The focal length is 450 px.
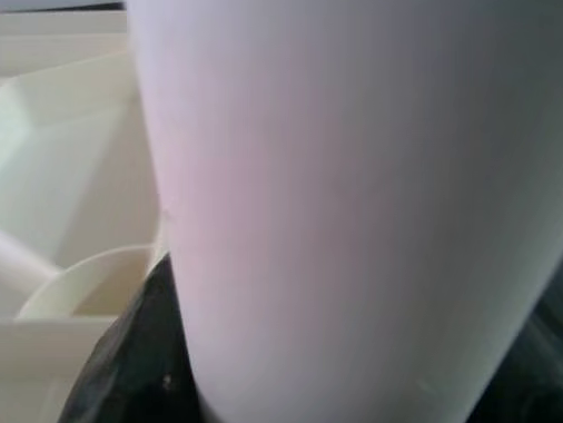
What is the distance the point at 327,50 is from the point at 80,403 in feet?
0.167

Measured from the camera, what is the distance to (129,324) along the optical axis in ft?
0.206

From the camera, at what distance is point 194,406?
6.1cm

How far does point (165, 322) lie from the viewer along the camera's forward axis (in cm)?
6.2

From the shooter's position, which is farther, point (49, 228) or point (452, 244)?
point (49, 228)

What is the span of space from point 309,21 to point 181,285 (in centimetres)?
3.5

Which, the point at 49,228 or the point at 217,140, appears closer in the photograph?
the point at 217,140

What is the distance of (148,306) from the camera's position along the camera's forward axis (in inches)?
2.54

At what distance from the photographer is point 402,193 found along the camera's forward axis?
1.74 inches

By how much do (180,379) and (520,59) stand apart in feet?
0.171

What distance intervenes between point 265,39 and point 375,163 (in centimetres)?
1.5

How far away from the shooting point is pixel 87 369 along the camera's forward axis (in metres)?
0.060

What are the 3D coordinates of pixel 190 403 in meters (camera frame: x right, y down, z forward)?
(-0.012, 0.026, 0.060)

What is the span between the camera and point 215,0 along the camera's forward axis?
0.128 ft

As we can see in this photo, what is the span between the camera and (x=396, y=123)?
0.040 metres

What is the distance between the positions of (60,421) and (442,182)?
0.177 ft

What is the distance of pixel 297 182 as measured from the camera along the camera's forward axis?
0.045 metres

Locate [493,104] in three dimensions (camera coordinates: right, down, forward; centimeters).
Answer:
(1.9, -0.9, 4.0)

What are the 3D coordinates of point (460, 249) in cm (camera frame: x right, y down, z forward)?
(1.9, 0.4, 4.8)
